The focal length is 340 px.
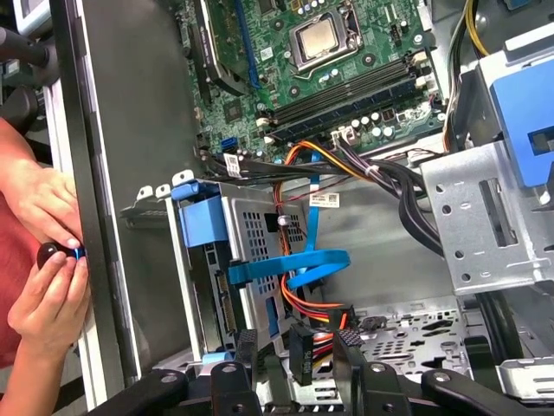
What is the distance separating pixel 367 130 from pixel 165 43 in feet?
0.799

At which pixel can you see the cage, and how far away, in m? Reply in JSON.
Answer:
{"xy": [260, 227], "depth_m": 0.258}

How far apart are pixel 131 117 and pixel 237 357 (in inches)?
9.16

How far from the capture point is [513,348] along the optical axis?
0.152 m

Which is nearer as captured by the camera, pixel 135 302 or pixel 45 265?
pixel 135 302

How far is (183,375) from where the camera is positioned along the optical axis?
0.111m

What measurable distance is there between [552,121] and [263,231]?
18.1 centimetres

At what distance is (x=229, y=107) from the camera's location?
1.235 feet

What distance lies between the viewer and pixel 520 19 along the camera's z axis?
27.3 centimetres

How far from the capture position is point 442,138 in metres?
0.273

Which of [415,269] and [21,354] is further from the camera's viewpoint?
[21,354]

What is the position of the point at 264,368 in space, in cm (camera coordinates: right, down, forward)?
(-0.6, 8.4, 18.5)

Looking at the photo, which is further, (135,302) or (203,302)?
(135,302)

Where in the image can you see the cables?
[317,304]

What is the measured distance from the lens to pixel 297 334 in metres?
0.160

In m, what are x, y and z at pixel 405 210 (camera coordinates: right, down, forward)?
(0.078, -0.002, 0.206)

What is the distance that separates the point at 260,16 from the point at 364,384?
1.222 feet

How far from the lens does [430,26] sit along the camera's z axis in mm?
301

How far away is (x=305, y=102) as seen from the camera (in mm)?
333
